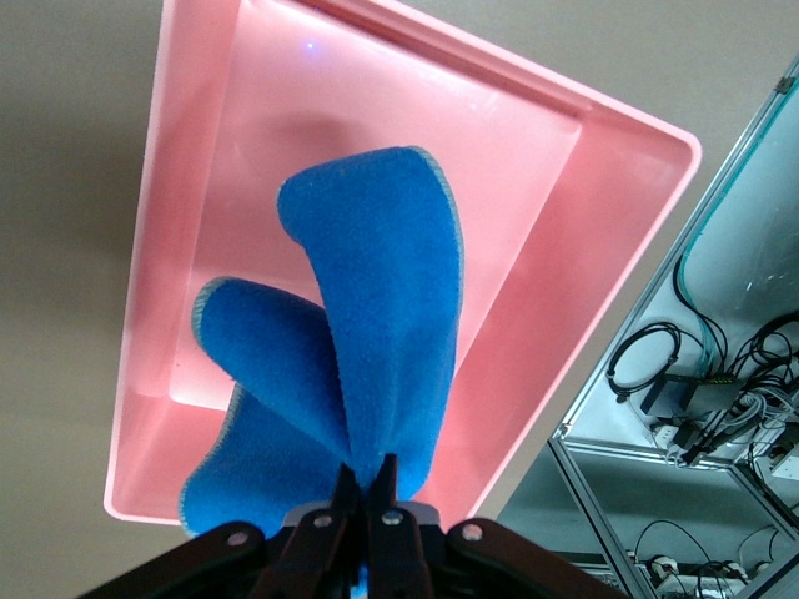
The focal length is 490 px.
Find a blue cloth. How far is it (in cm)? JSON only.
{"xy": [347, 379], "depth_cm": 15.1}
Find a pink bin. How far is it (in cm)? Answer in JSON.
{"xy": [272, 87], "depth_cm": 27.6}
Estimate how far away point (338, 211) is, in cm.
16.6
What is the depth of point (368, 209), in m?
0.165
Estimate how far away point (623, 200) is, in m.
0.266
